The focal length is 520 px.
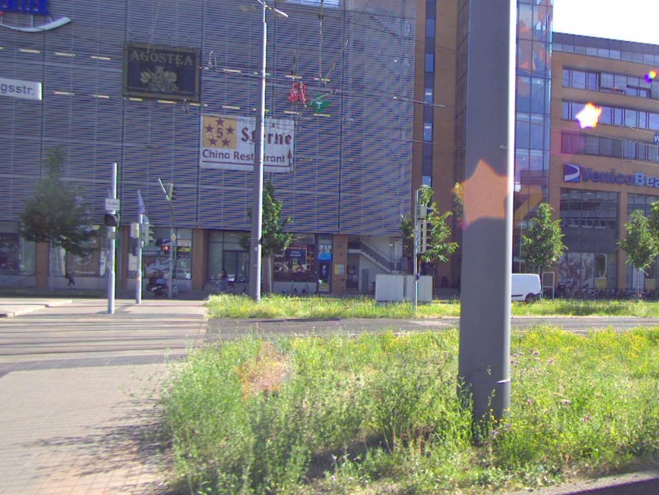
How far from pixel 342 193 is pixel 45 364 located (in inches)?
1387

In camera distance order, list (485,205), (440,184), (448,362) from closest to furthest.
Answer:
(485,205)
(448,362)
(440,184)

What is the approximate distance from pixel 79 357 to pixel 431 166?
43.5m

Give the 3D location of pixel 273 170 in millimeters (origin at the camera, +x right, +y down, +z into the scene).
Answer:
(-4168, -5720, 41519)

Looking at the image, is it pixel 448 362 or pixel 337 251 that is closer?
pixel 448 362

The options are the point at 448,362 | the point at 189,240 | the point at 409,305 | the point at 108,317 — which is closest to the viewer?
the point at 448,362

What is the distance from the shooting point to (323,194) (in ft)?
138

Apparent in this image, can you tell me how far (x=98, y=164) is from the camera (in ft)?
134

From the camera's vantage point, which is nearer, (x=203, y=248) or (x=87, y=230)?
(x=87, y=230)

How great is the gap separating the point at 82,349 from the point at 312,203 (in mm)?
32931

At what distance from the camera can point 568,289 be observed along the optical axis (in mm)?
47267

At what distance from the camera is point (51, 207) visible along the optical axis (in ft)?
105

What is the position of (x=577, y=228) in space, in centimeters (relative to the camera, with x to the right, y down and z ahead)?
(2482, -188, 4935)

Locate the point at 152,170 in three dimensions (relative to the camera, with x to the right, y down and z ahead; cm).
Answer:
(-1297, -548, 4114)

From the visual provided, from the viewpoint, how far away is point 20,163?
133 feet

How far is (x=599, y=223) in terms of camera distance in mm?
49912

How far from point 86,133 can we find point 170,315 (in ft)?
98.8

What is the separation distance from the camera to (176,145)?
4119 centimetres

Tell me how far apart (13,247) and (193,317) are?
31.5 metres

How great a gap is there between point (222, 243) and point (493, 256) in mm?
40798

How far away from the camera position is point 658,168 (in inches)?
1995

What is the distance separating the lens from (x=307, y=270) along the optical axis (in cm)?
4198

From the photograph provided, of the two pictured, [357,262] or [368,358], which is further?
[357,262]
